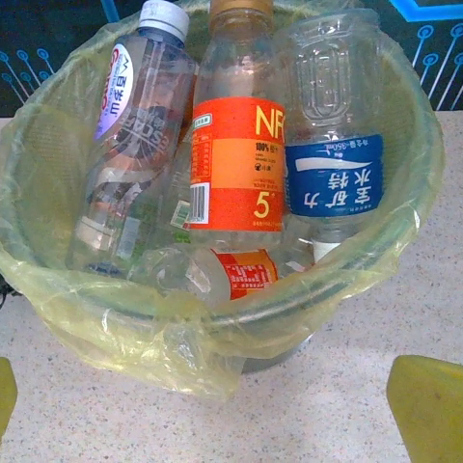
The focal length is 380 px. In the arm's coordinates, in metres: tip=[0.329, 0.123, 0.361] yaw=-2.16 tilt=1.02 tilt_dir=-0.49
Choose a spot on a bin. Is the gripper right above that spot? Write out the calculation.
Bin: pixel (424, 194)
Where the gripper would land: (254, 445)
Error right in the image ≈ 0.100 m
Error up in the image ≈ 0.091 m
Image right, in the arm's axes = (cos(yaw), sin(yaw)) = (cos(-2.16), sin(-2.16)) = (-0.556, -0.831)
Image up, in the arm's axes = (-sin(yaw), cos(yaw)) = (0.831, -0.556)
Move = error right × image right + error up × image up = 0.100 × (-0.556, -0.831) + 0.091 × (0.831, -0.556) = (0.020, -0.134) m
New position = tip + move = (0.329, 0.123) + (0.020, -0.134) = (0.349, -0.011) m
Length of the move = √(0.020² + (-0.134)²) = 0.135 m
Lined up (within 0.02 m)? 0.135 ≥ 0.02, so no
